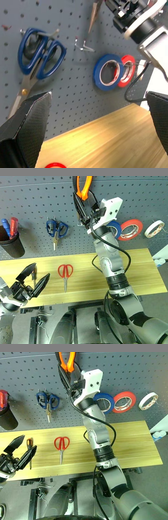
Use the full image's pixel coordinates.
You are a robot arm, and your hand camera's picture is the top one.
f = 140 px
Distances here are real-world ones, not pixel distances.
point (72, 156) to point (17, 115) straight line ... 345 mm
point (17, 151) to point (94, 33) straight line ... 346 mm
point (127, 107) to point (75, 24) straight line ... 473 mm
